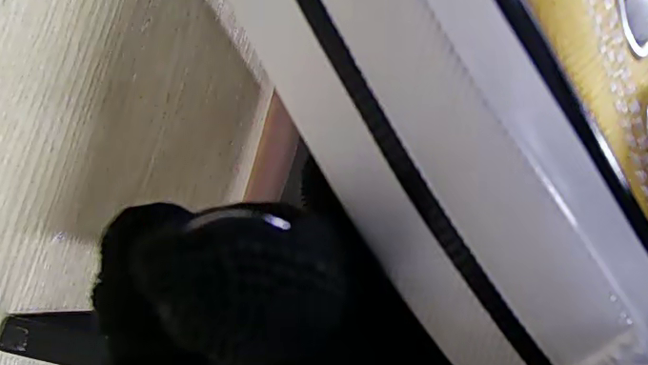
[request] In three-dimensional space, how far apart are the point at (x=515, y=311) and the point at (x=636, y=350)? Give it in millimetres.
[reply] 15 mm
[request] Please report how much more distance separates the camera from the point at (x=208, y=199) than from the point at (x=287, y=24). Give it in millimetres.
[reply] 383 mm
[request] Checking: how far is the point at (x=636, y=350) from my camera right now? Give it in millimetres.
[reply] 56 mm
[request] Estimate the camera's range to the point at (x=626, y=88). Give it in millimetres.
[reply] 71 mm
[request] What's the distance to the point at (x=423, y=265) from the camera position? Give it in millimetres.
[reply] 63 mm
